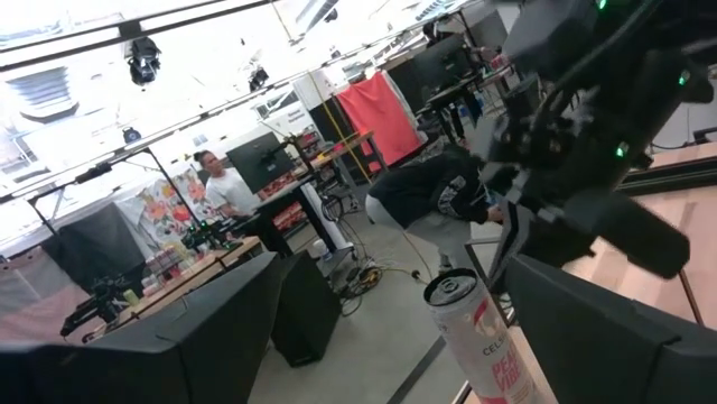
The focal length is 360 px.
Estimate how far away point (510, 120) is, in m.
0.247
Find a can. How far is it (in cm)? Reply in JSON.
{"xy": [456, 295], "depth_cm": 32.7}
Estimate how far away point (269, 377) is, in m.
2.507
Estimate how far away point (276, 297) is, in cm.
10.3
